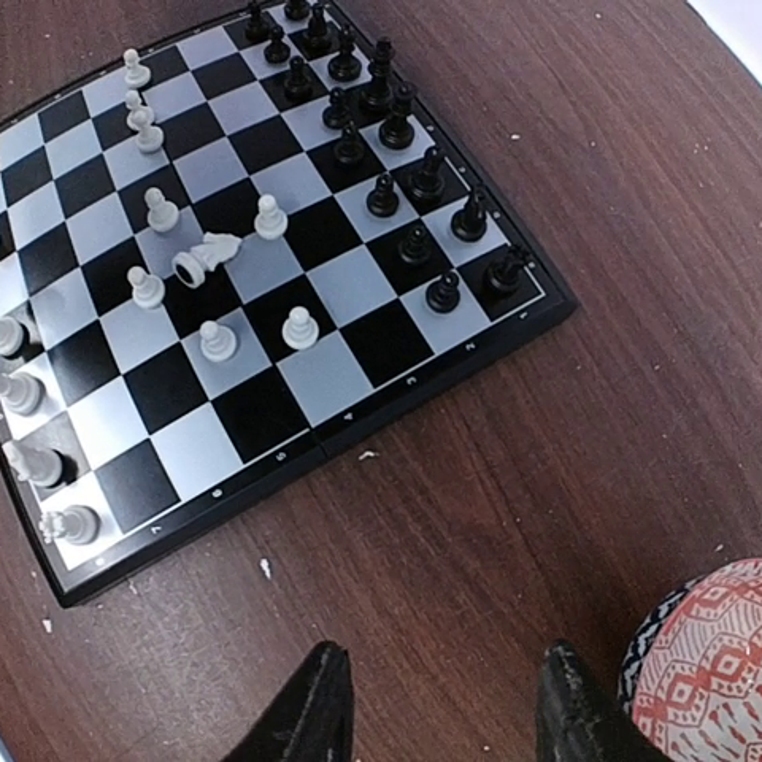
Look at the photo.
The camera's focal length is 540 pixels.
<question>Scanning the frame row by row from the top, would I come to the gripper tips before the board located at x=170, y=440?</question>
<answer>no</answer>
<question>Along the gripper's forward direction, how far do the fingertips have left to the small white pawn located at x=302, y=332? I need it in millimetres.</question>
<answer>roughly 151 millimeters</answer>
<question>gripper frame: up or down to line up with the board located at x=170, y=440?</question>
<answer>down</answer>
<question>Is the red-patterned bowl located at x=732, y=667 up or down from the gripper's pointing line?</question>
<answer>down</answer>
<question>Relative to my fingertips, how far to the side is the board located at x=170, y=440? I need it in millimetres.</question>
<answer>115 millimeters left</answer>
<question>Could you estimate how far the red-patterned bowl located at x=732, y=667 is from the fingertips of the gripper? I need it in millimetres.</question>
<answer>roughly 229 millimeters</answer>
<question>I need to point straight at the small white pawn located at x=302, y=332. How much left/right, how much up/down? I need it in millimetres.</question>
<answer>59 millimeters left; 14 millimeters up</answer>
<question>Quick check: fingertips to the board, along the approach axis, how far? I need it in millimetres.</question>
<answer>roughly 118 millimeters</answer>
